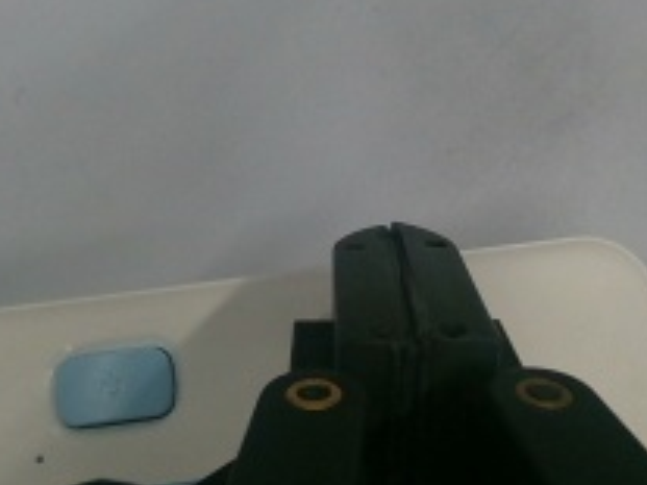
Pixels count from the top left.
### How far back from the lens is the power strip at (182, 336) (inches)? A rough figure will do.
Roughly 4 inches.

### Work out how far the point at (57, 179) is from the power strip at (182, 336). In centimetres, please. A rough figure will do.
Roughly 6 centimetres.

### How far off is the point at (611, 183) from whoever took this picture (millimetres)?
Roughly 153 millimetres.

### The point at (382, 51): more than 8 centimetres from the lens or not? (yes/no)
Yes.

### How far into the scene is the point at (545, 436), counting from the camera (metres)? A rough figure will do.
Roughly 0.07 metres.

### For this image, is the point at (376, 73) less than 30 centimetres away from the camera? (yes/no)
Yes.

